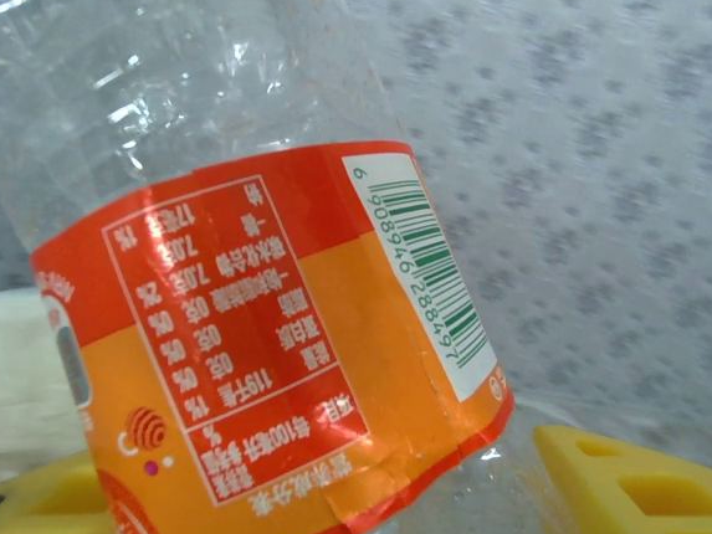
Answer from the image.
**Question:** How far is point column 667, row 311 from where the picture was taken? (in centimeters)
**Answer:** Roughly 55.7 cm.

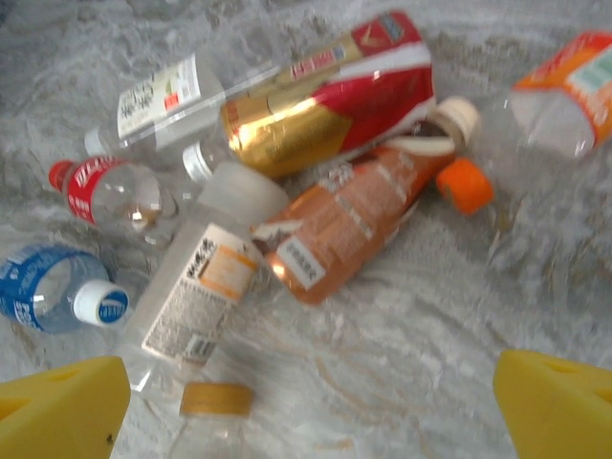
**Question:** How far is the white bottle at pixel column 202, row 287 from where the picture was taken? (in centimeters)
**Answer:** Roughly 22.8 cm.

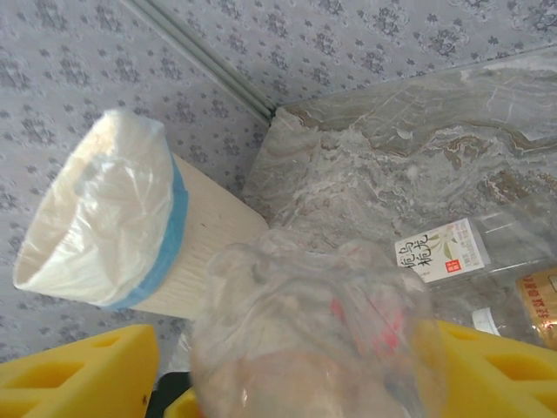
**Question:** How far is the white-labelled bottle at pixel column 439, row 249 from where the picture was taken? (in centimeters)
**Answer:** Roughly 34.5 cm.

